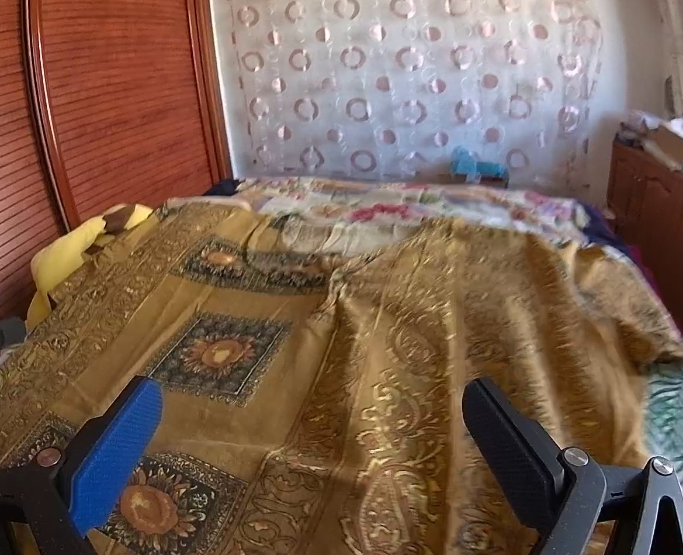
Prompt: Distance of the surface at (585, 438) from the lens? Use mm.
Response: 170mm

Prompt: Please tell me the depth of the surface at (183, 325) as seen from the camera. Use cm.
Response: 30.5cm

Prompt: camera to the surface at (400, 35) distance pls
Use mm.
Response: 1658mm

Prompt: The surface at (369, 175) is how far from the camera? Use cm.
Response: 210.7cm

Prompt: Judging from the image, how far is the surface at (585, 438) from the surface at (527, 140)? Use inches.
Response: 78.6in

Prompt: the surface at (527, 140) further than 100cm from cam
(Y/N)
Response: Y

